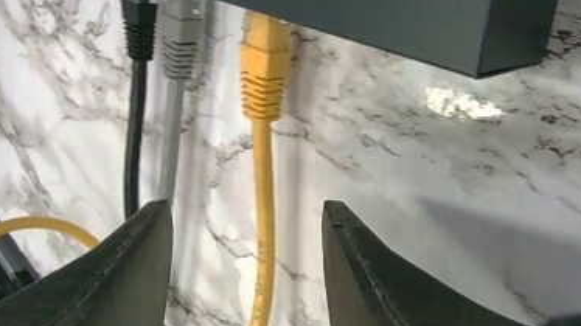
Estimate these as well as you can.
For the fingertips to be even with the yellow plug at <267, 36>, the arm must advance 45 mm.
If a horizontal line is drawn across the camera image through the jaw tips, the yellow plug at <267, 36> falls above it.
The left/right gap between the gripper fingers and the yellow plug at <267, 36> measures 6 mm to the right.
